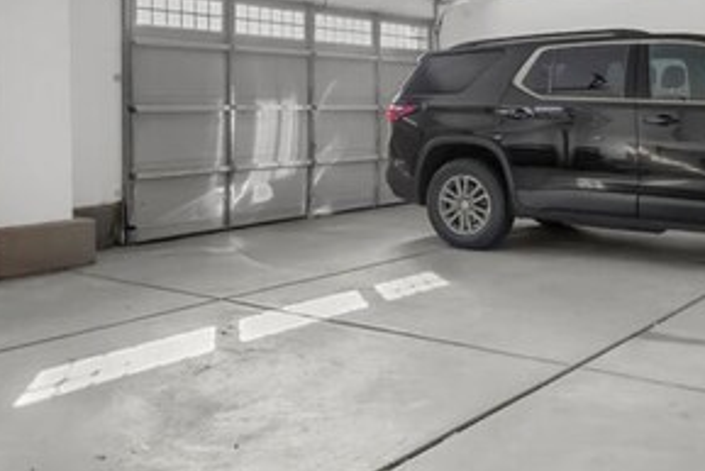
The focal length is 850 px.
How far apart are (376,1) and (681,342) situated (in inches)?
263

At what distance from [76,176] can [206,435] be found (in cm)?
444

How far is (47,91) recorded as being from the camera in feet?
19.2

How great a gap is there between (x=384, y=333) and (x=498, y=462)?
163 centimetres

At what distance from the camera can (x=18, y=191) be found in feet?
18.9

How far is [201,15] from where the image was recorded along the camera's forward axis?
7721mm

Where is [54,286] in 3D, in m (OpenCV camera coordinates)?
(-1.92, 0.33, 5.44)

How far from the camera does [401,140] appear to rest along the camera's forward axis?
6913 mm

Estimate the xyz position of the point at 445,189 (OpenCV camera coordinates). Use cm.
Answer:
(74, -38, 681)

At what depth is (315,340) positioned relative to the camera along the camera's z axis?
4094 millimetres

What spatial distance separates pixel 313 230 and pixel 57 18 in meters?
3.19

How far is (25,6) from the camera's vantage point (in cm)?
567

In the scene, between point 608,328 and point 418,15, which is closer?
point 608,328

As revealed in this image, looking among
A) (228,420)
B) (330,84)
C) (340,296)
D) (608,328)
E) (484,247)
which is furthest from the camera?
(330,84)

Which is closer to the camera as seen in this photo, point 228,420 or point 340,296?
point 228,420

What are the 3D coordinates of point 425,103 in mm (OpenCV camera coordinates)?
(580, -1053, 6725)

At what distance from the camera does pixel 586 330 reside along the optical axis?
13.9 ft

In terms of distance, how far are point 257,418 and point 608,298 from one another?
268 centimetres

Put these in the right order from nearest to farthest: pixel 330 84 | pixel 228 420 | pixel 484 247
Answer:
pixel 228 420 < pixel 484 247 < pixel 330 84

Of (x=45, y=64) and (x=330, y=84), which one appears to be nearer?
(x=45, y=64)

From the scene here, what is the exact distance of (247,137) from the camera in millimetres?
8194

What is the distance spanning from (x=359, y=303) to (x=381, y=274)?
3.01 feet

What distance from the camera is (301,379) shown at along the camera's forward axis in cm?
348
